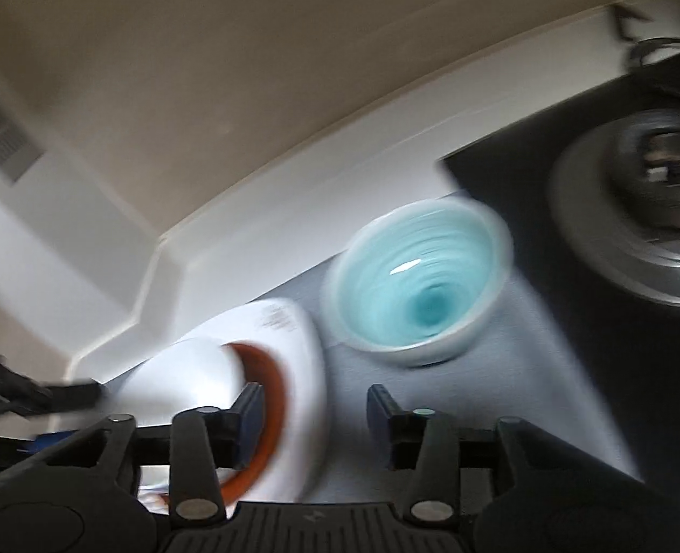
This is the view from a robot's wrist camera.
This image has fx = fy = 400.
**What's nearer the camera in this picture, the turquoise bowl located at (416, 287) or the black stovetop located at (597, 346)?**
the black stovetop

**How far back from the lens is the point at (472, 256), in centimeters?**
around 26.8 cm

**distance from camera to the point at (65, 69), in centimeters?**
around 33.9 cm

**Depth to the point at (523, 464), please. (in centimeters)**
around 6.5 cm

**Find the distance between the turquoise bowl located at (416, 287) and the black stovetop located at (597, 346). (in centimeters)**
around 13.9 cm

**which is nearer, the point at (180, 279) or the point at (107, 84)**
the point at (107, 84)

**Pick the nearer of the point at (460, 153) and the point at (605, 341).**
the point at (605, 341)

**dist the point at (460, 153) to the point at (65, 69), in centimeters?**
around 45.4 cm

